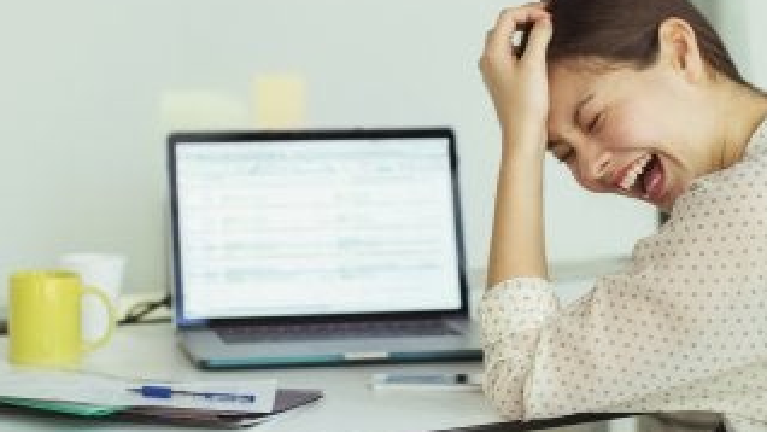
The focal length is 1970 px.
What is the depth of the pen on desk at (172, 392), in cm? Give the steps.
Opposite edges: (128, 390), (254, 395)
True size ≈ 11.1 cm
Size in pixels = √((254 − 128)² + (395 − 390)²) = 126 px
Depth = focal length × true size ÷ size in pixels = 1970 × 11.1 ÷ 126 = 173.5 cm
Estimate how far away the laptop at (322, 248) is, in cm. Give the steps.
Opposite edges: (170, 248), (466, 248)
True size ≈ 33.9 cm
Size in pixels = 466 − 170 = 296 px
Depth = focal length × true size ÷ size in pixels = 1970 × 33.9 ÷ 296 = 225.6 cm
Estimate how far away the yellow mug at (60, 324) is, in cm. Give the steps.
Opposite edges: (6, 318), (116, 318)
True size ≈ 11.3 cm
Size in pixels = 116 − 6 = 110 px
Depth = focal length × true size ÷ size in pixels = 1970 × 11.3 ÷ 110 = 202.4 cm
